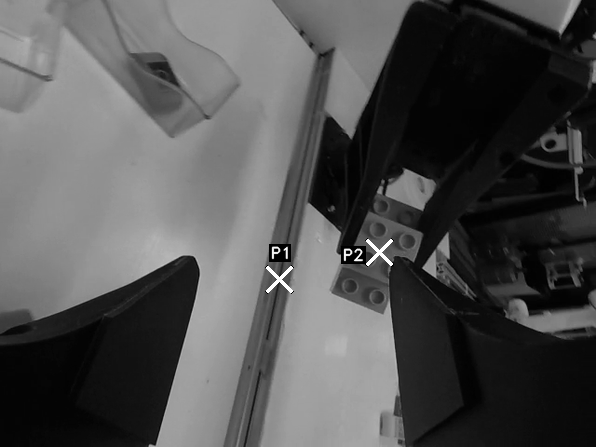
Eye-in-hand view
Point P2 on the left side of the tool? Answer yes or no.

no

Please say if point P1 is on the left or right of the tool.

left

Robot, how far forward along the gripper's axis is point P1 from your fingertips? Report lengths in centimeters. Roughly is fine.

roughly 17cm

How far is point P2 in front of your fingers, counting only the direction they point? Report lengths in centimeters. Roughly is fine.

roughly 3cm

